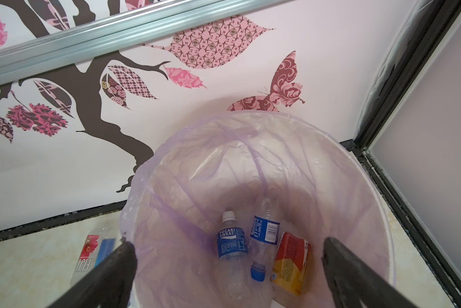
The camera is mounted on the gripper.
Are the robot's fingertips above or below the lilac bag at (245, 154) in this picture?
below
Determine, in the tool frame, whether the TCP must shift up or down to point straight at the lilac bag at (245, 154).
down
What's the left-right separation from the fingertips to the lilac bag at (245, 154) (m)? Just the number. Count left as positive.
-0.033
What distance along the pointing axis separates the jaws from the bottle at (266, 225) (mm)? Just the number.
219
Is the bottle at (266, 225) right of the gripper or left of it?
right
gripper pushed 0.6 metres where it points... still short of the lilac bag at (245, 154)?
no
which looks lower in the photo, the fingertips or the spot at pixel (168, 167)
the fingertips
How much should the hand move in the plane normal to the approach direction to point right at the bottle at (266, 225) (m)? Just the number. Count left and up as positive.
[-0.081, -0.243]
